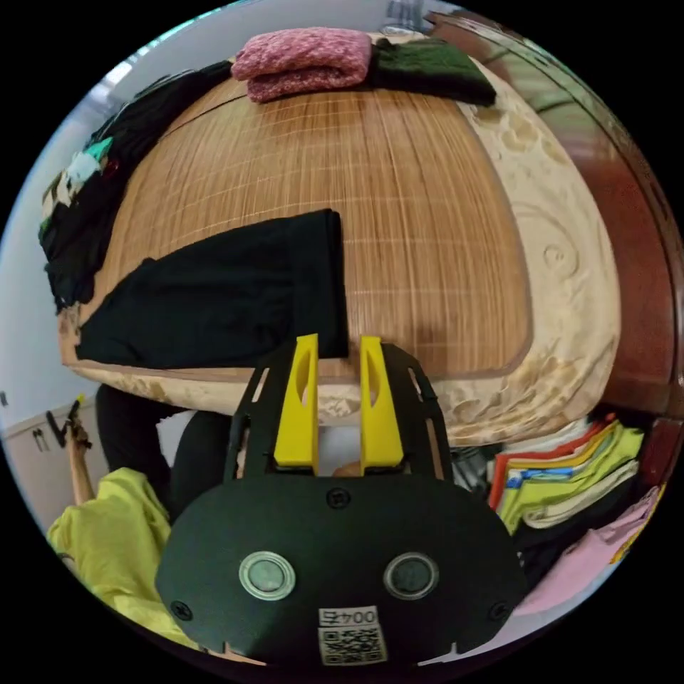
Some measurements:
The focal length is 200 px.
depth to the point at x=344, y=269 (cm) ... 27.0
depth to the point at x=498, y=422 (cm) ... 28.1
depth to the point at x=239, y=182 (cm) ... 27.0
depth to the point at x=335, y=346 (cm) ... 26.4
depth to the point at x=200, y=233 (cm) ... 28.1
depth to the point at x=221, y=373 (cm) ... 29.6
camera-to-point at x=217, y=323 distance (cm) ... 28.3
